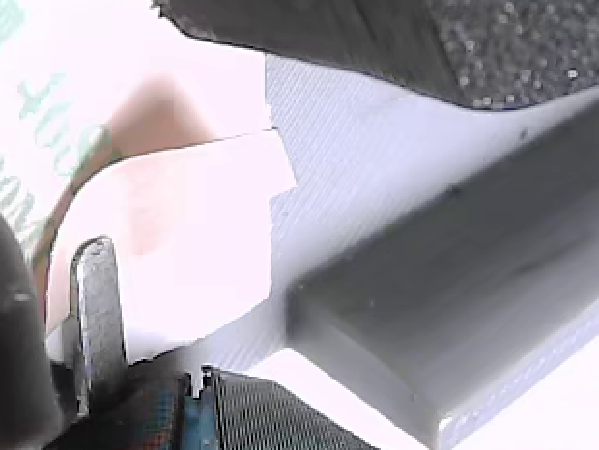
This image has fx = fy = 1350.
Q1. What depth does the camera see pixel (455, 319) at (cm)? Write numbers in words.
A1. thirteen centimetres

Q2. Kindly provide the distance between pixel (298, 223) and pixel (455, 319). Report lengths in cm. Write numbers in words.
A2. two centimetres

Q3. Depth estimate for pixel (553, 248), please. Report lengths in cm. Write numbers in words.
A3. fourteen centimetres

Q4. Estimate how far from the lens pixel (14, 290) is. Report lengths in cm. Write numbers in words.
A4. eight centimetres

